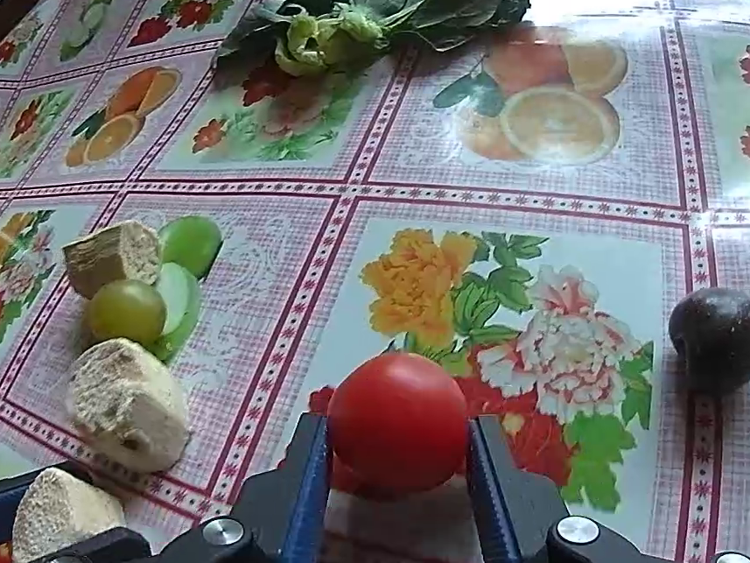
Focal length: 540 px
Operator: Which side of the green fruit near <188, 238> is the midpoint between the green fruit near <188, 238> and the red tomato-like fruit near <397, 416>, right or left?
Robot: Right.
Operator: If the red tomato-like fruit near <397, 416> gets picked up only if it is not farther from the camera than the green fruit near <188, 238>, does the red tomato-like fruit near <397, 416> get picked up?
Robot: Yes.
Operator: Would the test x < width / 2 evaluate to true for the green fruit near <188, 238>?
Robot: Yes.
